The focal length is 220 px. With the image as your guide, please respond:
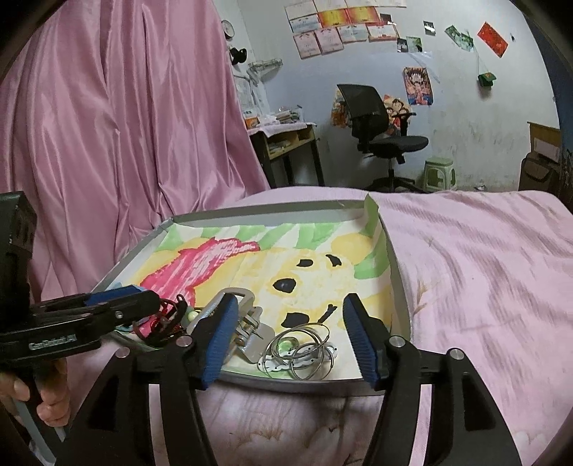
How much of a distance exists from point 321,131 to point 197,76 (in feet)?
4.126

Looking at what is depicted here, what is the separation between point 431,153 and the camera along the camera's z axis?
5.049 feet

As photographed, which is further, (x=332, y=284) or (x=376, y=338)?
(x=332, y=284)

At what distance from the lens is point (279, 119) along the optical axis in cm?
142.1

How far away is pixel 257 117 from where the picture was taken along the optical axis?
1407mm

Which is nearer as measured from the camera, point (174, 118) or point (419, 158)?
point (174, 118)

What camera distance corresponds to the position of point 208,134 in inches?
33.89

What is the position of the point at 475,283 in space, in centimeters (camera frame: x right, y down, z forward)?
(18.9, 4.2, 15.9)

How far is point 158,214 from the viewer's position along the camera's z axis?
723 millimetres

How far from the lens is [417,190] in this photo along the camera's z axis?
147.1 centimetres

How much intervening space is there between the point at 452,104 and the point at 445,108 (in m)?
0.095

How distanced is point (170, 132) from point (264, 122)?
0.766 meters

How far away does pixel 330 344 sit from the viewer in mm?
146

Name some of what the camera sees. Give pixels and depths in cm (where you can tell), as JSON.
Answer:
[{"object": "wooden desk", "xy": [287, 139], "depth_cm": 128.6}, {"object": "silver rings", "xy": [304, 350]}, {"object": "tray", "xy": [269, 209], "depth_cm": 33.3}, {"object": "clip", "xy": [247, 323], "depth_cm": 15.2}]

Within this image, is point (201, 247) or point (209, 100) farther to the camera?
point (209, 100)

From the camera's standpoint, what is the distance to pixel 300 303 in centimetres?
19.2

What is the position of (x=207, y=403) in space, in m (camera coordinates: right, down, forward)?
(-0.056, 0.113, 0.116)

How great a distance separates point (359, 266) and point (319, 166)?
1858mm
